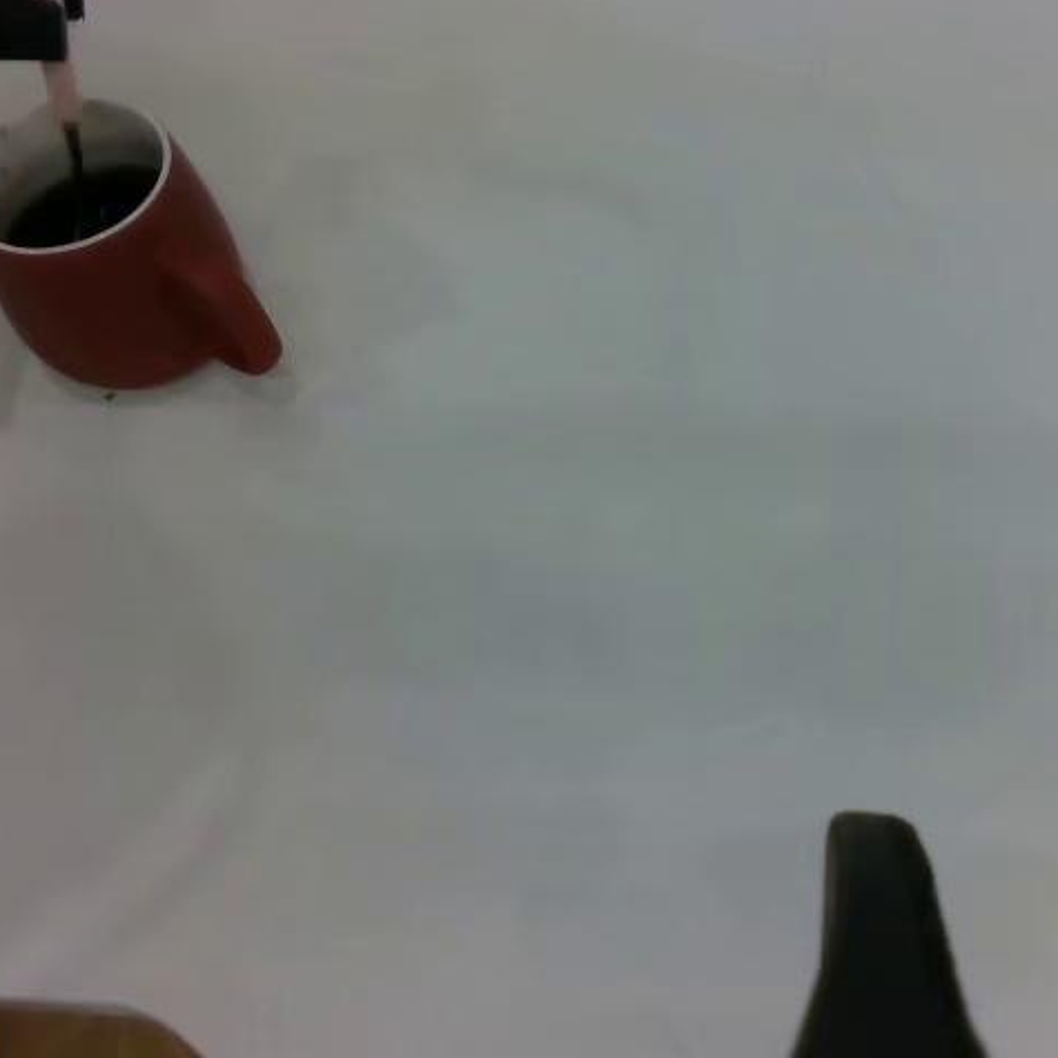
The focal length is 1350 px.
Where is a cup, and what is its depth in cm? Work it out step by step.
Position in the image: (96, 288)
Edges: (6, 313), (219, 207)
Size in pixels = √((219 − 6)² + (313 − 207)²) = 238 px
Physical size ≈ 9.5 cm
Depth = focal length × physical size ÷ size in pixels = 1350 × 9.5 ÷ 238 = 53.9 cm
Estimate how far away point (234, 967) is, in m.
0.46
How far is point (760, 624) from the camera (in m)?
0.52
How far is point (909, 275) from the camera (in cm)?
60.6
